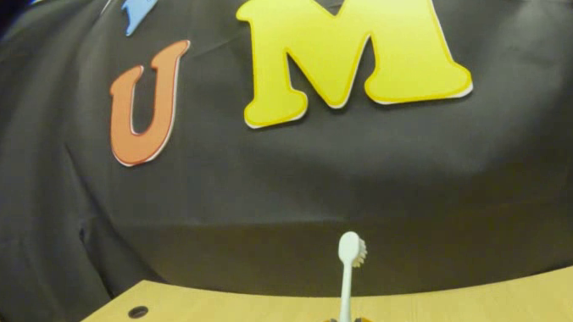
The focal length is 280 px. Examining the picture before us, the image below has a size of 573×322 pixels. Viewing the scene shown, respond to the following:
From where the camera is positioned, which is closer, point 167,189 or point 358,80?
point 358,80

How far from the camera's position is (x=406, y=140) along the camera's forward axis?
333 mm

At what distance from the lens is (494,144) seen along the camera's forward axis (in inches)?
11.33

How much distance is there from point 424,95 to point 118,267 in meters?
0.740

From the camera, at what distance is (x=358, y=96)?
1.166ft

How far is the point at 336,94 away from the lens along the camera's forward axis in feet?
1.202

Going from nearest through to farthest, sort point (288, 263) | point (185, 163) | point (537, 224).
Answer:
point (537, 224) → point (288, 263) → point (185, 163)

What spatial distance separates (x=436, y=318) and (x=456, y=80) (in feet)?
1.164

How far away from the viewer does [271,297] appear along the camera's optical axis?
422 mm

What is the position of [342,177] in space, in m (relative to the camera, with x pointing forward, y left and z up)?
(0.368, -0.075, -0.024)

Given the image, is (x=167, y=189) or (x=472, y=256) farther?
(x=167, y=189)

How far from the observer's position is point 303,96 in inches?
15.18

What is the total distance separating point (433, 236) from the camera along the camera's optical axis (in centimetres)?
32.9

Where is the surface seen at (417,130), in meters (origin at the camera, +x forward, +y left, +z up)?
(0.327, -0.161, 0.051)

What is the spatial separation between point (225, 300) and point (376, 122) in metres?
0.421

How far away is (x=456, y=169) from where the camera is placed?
310 mm

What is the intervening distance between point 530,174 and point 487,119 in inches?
4.18

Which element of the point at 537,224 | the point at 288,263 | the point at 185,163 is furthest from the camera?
the point at 185,163

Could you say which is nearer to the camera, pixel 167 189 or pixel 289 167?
pixel 289 167

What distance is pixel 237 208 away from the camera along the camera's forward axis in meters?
0.435

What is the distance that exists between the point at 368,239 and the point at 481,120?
243mm

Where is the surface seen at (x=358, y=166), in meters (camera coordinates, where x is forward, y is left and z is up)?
(0.358, -0.094, -0.006)

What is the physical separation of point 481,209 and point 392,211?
12.4 cm
